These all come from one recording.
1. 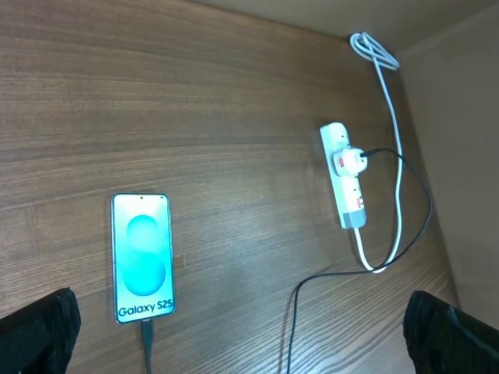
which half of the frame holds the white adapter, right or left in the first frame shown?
Right

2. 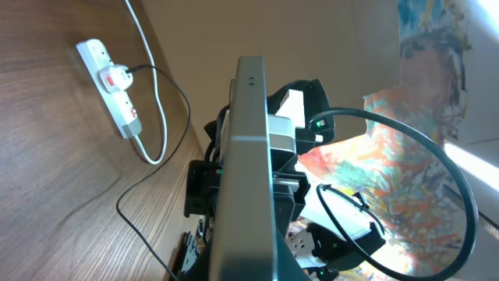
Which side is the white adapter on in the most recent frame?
Left

